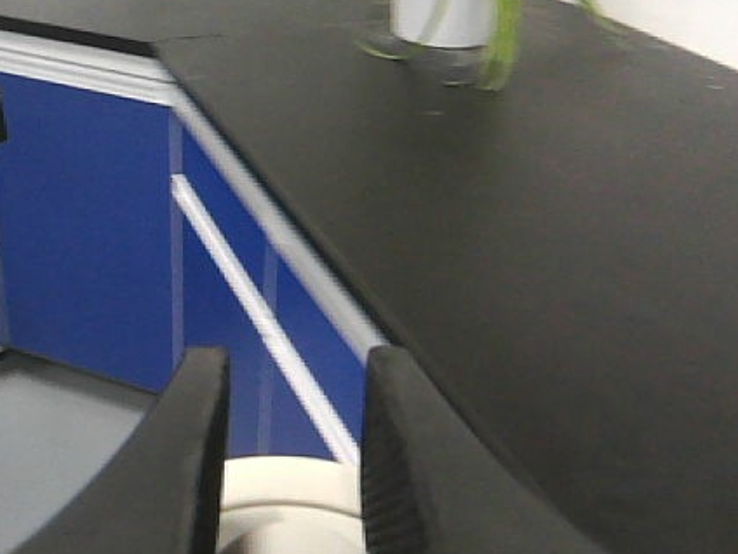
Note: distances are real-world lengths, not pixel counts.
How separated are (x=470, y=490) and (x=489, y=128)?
0.931 metres

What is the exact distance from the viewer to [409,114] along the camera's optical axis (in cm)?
100.7

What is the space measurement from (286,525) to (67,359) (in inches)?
63.60

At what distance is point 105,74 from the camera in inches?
48.09

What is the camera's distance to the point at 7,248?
59.09 inches

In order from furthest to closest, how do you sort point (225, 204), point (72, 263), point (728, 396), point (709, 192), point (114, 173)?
1. point (72, 263)
2. point (114, 173)
3. point (225, 204)
4. point (709, 192)
5. point (728, 396)

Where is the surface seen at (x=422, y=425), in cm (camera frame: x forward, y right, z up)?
(9.7, 0.6, -1.6)

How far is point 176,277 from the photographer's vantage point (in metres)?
1.402

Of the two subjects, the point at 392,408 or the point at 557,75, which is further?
the point at 557,75

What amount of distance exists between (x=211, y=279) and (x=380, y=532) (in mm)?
1141

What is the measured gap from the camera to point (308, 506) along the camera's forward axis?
0.411 feet

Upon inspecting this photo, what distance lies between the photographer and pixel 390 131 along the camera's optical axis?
96.0 centimetres

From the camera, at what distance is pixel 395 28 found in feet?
4.100

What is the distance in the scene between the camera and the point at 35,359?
171.7 centimetres

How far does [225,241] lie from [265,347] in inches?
6.31

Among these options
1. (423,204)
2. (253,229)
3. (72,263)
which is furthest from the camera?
(72,263)

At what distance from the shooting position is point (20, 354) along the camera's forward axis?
1726 mm

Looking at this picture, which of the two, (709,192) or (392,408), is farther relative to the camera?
(709,192)

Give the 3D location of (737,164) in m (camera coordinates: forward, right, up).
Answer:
(0.963, 0.392, 0.122)

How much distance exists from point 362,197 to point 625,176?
28.4 centimetres

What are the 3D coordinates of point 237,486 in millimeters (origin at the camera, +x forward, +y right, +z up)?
(119, -18, -28)

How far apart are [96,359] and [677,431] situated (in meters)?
1.216

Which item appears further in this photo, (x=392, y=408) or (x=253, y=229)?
(x=253, y=229)
